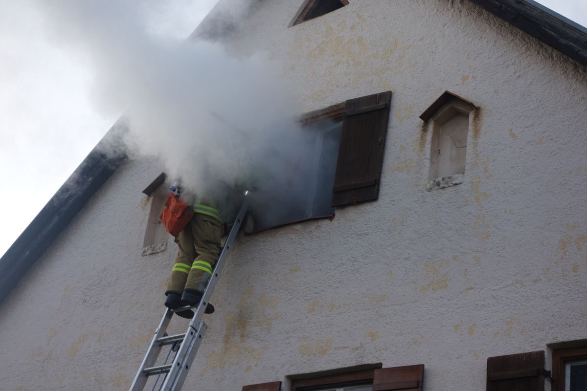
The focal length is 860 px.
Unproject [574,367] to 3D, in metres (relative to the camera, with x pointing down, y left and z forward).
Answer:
(1.07, -1.75, 5.34)

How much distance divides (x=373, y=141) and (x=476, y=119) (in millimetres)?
978

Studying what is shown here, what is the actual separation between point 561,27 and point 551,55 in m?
0.35

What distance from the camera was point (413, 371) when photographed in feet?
19.2

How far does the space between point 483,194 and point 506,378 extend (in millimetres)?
1500

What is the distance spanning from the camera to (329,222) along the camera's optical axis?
718 cm

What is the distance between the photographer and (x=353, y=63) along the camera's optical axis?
8031mm

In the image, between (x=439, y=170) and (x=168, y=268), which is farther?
(x=168, y=268)

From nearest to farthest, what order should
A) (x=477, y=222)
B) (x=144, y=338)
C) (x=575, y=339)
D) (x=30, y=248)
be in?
(x=575, y=339)
(x=477, y=222)
(x=144, y=338)
(x=30, y=248)

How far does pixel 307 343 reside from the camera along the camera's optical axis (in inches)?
261

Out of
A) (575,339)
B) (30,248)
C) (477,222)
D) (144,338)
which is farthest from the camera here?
(30,248)

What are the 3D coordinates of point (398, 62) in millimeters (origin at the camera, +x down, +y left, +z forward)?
(-1177, -930, 7621)

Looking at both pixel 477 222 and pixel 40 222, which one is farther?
pixel 40 222

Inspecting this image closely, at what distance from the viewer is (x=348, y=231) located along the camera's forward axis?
6.99m

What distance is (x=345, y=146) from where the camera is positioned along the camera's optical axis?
755cm

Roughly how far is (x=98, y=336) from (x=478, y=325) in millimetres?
3985

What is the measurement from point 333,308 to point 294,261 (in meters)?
0.70

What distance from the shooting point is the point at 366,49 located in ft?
26.3

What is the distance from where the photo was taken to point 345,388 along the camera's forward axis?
635 centimetres

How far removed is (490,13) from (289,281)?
9.07 feet

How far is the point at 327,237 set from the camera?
710 cm

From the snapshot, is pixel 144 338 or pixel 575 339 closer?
pixel 575 339

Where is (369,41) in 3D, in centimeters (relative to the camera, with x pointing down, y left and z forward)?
(-144, -71, 804)
